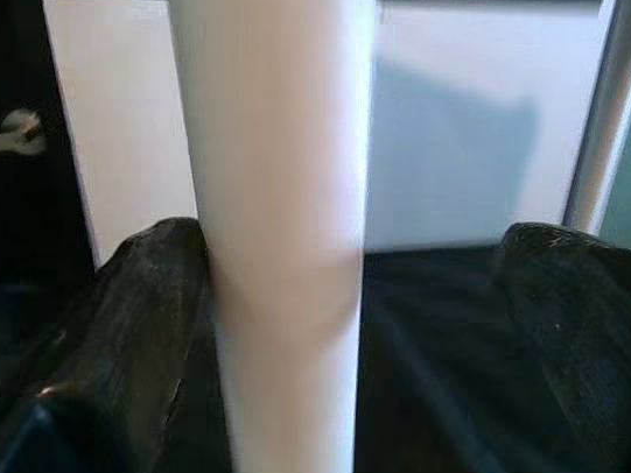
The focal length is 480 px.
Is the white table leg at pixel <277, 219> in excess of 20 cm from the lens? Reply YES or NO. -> NO
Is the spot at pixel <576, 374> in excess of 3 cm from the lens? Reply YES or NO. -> YES
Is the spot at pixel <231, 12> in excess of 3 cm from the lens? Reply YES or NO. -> YES
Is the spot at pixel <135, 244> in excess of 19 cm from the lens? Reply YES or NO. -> NO
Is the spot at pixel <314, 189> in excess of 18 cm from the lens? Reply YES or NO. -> NO
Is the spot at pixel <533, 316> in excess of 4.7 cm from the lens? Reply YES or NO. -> YES
